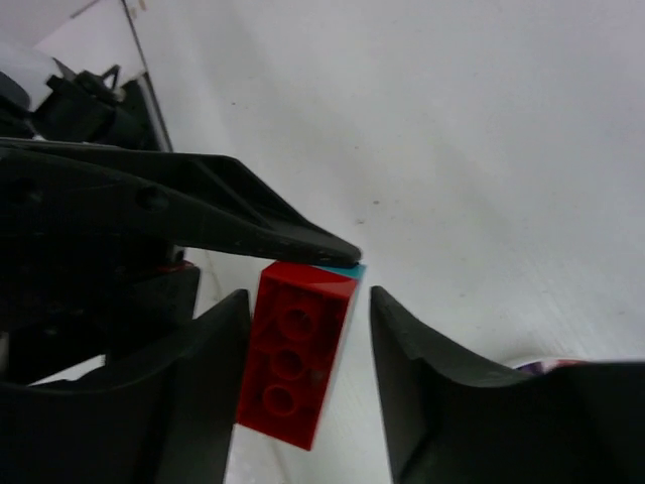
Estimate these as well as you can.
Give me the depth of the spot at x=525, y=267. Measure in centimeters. Its depth is about 37 cm.
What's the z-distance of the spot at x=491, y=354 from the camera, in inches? Around 14 in.
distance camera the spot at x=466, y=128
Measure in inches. 16 in.
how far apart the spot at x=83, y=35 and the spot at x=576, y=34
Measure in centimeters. It's about 69 cm.
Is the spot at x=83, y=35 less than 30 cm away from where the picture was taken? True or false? False
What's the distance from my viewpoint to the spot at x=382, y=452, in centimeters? It's roughly 37 cm from the lens.
